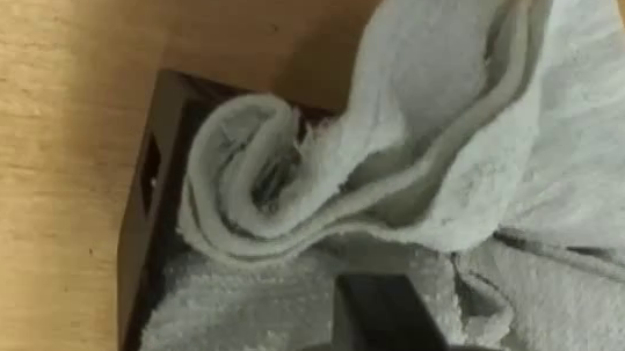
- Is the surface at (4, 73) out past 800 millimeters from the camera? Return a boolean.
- false
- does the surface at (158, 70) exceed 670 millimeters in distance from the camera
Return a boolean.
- false
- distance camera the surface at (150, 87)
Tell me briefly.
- Close to 350 millimeters.
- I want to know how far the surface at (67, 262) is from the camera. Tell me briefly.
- The surface at (67, 262) sits about 356 millimeters away.
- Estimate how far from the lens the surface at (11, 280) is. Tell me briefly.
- Around 352 millimeters.
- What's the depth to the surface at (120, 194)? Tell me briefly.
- Maybe 356 millimeters.
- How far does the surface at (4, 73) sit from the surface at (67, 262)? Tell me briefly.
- Just about 84 millimeters.
